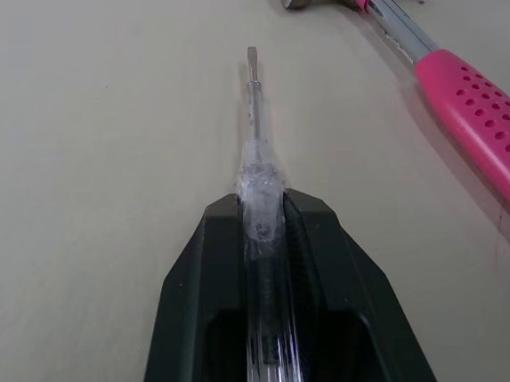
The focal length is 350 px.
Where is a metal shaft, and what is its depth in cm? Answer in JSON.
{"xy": [399, 26], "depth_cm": 14.7}
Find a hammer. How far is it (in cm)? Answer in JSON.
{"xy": [473, 109], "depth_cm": 11.5}
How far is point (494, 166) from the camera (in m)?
0.11
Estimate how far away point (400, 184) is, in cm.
11.4
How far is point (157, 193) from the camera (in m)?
0.11
